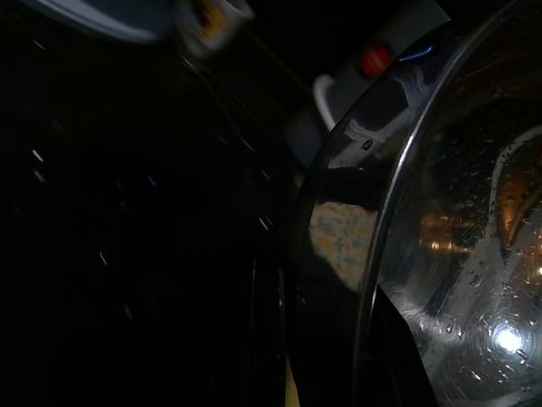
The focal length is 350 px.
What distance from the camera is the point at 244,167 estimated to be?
0.382m

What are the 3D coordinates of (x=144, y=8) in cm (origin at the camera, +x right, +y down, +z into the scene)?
(-13.2, -20.3, 35.7)

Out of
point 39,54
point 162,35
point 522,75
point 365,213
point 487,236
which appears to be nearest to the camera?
point 365,213

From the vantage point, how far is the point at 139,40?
0.349m

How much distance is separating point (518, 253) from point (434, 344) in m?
0.060

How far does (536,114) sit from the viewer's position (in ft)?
0.456

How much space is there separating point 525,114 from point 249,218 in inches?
9.59

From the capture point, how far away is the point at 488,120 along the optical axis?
0.138 metres

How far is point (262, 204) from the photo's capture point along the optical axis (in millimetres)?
372

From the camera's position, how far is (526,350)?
169 millimetres

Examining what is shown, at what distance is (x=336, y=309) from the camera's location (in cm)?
6.8

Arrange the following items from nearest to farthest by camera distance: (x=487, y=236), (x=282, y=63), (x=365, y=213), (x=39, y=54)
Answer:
1. (x=365, y=213)
2. (x=487, y=236)
3. (x=39, y=54)
4. (x=282, y=63)

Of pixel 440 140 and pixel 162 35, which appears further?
pixel 162 35

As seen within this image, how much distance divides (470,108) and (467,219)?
0.168 ft

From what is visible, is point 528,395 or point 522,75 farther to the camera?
point 528,395

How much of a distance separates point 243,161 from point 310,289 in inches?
12.71

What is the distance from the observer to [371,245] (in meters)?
0.065

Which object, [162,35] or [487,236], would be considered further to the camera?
[162,35]

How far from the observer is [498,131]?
142 mm

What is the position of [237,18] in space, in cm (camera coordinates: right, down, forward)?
(-4.0, -21.7, 40.3)

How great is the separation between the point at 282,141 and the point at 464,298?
1.178 ft

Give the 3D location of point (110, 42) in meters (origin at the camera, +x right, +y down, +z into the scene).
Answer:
(-0.152, -0.153, 0.326)

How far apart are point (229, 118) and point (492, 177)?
1.026 feet
